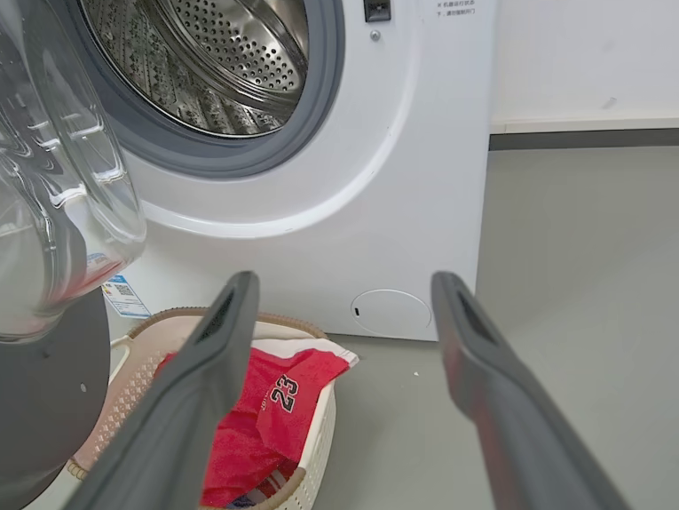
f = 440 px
Measured from the camera, the spot at pixel (425, 72) is 38.5 cm away.
The photo places the spot at pixel (171, 85) at a depth of 76.5 cm.
The 3D distance between the spot at pixel (438, 252) and the spot at pixel (425, 72) comes to 21.8 cm.
